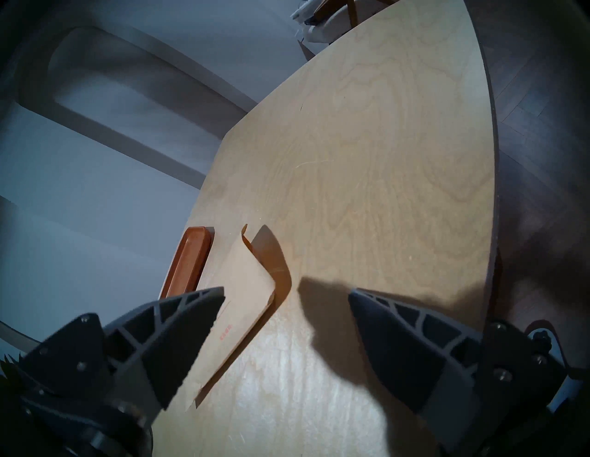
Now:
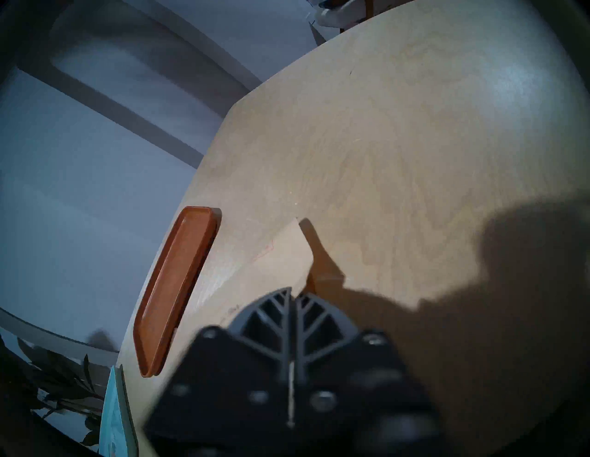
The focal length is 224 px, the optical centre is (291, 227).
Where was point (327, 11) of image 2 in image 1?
[313, 28]
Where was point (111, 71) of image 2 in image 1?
[114, 105]
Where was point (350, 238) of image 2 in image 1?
[287, 241]
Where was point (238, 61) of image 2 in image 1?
[233, 86]
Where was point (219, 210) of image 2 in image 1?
[212, 228]
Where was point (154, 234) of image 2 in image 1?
[167, 255]
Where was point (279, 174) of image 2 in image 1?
[251, 195]
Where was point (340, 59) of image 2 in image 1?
[296, 93]
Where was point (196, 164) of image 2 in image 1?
[203, 186]
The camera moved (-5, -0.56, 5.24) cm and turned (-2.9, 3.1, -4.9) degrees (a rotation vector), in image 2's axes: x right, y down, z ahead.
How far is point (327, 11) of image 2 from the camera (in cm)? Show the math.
In image 1: (313, 28)
Lens distortion: too large to triangulate
Depth ≈ 141.7 cm
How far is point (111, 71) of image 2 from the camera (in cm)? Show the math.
In image 1: (114, 105)
Lens distortion: too large to triangulate
Depth ≈ 109.2 cm
